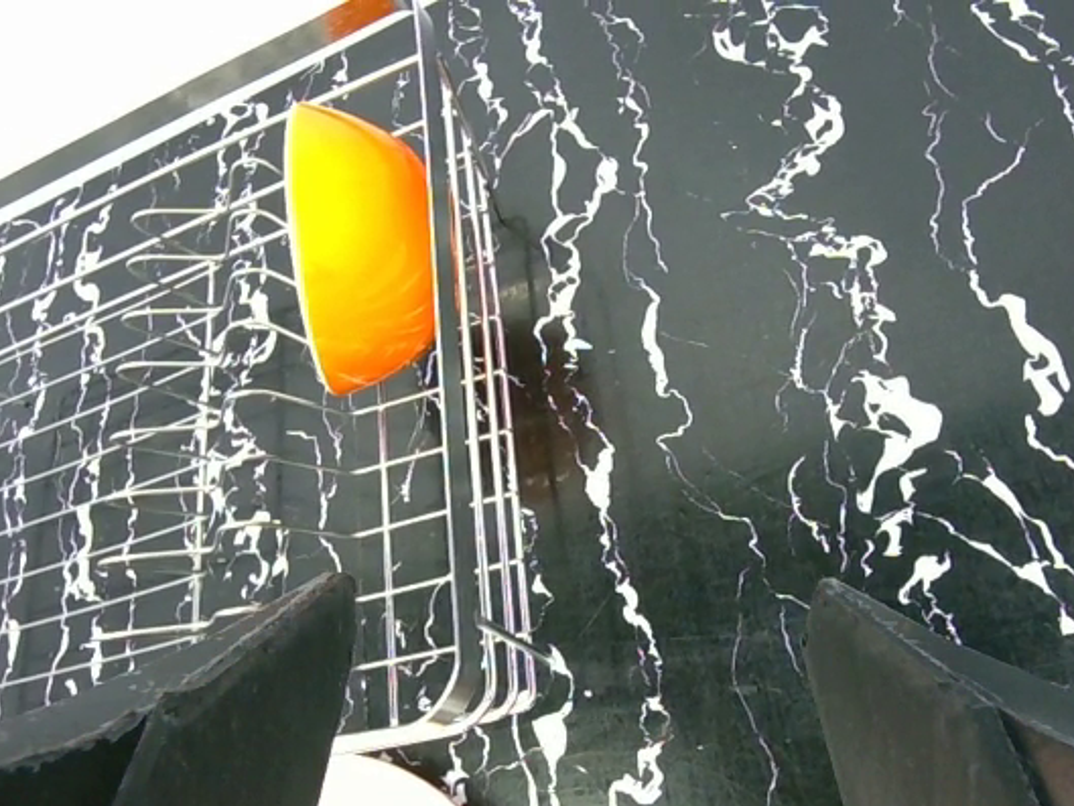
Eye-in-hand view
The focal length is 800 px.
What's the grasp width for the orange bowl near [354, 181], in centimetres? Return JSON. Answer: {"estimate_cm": 5.2}
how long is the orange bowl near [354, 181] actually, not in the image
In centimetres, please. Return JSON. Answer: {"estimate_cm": 10.0}
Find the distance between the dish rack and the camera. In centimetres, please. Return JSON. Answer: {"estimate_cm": 45.9}
